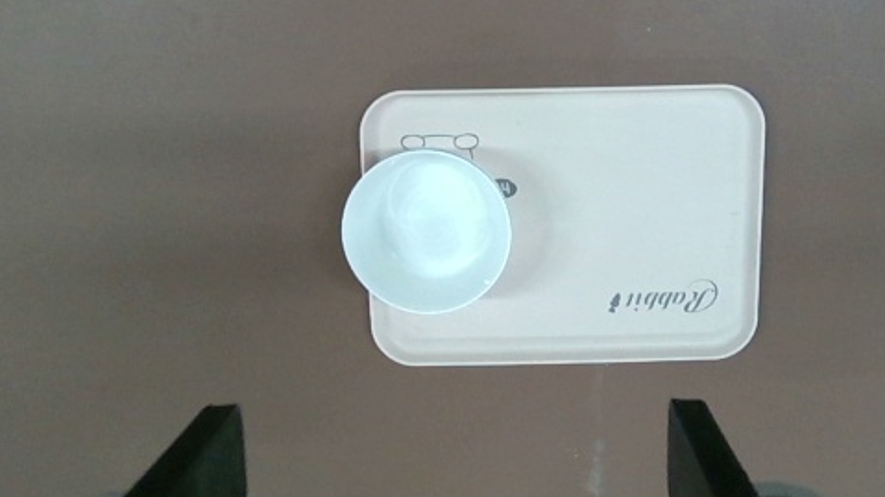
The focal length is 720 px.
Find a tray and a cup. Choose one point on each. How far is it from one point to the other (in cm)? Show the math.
Tray: pixel (647, 230), depth ~ 56.1 cm
Cup: pixel (427, 233), depth ~ 54.7 cm
Gap in the image plane ~ 17.0 cm
Depth gap = 56.1 - 54.7 = 1.4 cm
Straight-line distance = sqrt(gap in the image plane**2 + depth gap**2) = sqrt(17.0**2 + 1.4**2) = 17.1 cm
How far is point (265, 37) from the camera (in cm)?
53.8
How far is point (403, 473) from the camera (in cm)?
59.7
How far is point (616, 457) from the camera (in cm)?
59.3
